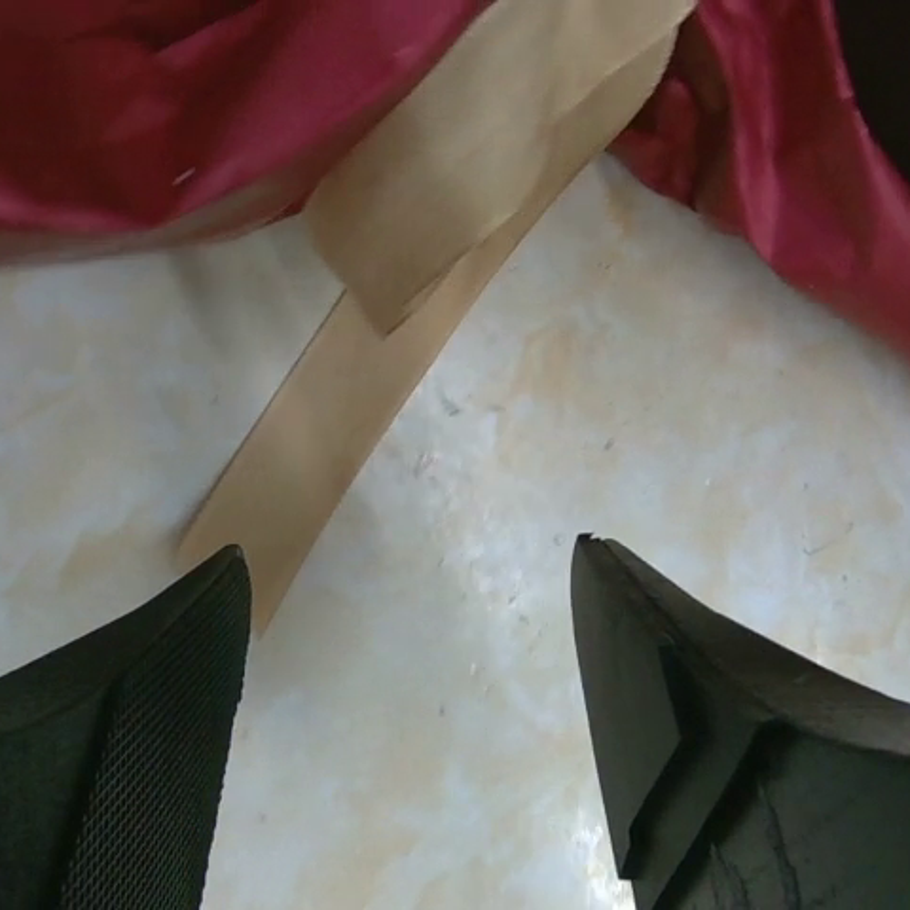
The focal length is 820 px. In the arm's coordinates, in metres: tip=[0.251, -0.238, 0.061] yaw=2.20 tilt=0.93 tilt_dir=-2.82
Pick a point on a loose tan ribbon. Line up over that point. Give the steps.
Loose tan ribbon: at (353, 380)
Where the gripper would land: (346, 537)
Offset right in the image ~ 0.001 m
Offset up in the image ~ 0.037 m
Image right, in the arm's axes = (cos(yaw), sin(yaw)) = (cos(2.20), sin(2.20)) = (-0.589, 0.808)
Image up, in the arm's axes = (-sin(yaw), cos(yaw)) = (-0.808, -0.589)
Move = offset right * image right + offset up * image up = 0.001 * (-0.589, 0.808) + 0.037 * (-0.808, -0.589) = (-0.030, -0.021) m
Goal = tip + move = (0.251, -0.238) + (-0.030, -0.021) = (0.221, -0.259) m
Length of the move = sqrt((-0.030)**2 + (-0.021)**2) = 0.037 m
Lined up before moving (within 0.02 m)? 0.037 >= 0.02, so no
